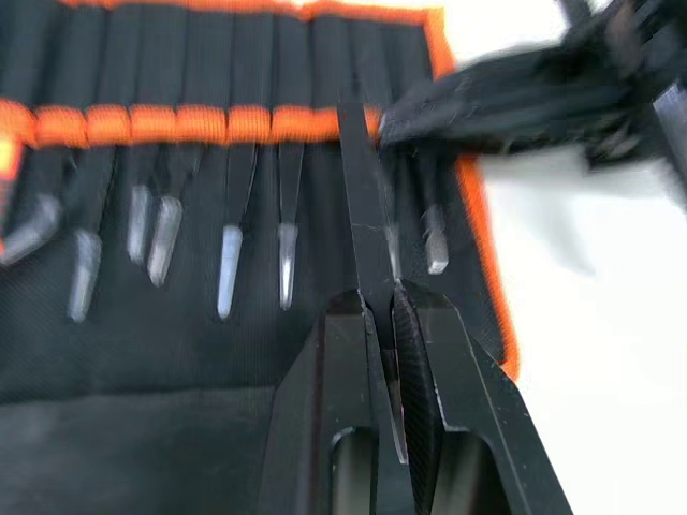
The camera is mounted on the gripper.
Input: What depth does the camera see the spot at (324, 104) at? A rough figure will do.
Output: 160 mm
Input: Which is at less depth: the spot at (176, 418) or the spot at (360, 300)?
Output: The spot at (360, 300)
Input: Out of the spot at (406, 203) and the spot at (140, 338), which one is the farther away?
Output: The spot at (406, 203)
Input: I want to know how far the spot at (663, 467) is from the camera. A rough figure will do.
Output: 122 mm
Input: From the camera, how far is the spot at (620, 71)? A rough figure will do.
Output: 123 mm
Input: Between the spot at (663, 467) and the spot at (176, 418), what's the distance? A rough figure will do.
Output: 141 mm
